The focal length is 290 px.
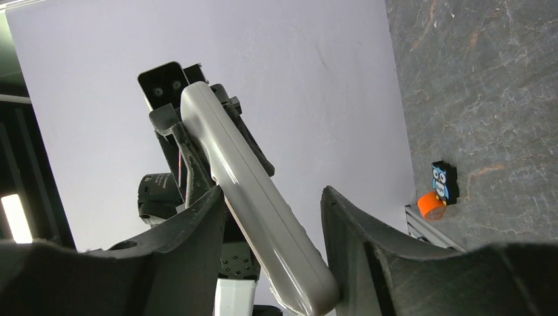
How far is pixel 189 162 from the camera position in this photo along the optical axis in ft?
0.503

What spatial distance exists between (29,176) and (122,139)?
1726 millimetres

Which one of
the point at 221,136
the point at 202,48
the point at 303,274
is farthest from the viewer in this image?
the point at 202,48

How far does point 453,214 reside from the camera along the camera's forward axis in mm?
510

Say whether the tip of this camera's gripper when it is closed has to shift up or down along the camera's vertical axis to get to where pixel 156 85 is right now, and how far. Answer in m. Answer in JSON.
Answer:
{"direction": "up", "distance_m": 0.085}

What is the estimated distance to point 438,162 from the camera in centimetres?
50.6

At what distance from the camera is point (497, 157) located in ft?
1.200

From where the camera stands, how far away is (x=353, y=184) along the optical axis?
2.452 feet

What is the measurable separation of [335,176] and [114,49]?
2.159ft

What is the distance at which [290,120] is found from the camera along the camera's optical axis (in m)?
0.732

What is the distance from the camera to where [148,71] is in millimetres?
258

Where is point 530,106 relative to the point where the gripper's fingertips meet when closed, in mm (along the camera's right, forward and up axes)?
(272, 153, 72)

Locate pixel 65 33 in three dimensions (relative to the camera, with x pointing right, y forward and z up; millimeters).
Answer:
(-543, 721, 322)

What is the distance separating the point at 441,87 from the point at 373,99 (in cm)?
25.7

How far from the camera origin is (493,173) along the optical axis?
0.380 metres

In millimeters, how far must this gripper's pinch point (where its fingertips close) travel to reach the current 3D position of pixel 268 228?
37

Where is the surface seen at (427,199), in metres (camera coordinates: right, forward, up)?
(0.286, 0.541, -0.078)

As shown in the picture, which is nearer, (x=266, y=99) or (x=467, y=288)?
(x=467, y=288)

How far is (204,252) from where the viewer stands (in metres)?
0.103

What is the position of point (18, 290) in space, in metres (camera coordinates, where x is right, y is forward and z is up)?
(-0.031, 0.034, -0.016)

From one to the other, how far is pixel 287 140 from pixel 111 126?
467 millimetres

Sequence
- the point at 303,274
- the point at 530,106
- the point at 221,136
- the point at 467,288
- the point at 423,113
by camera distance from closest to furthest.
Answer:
the point at 467,288
the point at 303,274
the point at 221,136
the point at 530,106
the point at 423,113

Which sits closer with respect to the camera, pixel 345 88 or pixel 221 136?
pixel 221 136

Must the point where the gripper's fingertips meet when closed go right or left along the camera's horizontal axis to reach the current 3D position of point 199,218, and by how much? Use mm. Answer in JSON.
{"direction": "left", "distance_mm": 26}

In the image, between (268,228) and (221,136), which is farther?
(221,136)

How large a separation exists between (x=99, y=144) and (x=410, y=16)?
0.789 metres

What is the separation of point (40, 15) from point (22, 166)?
1.674 m
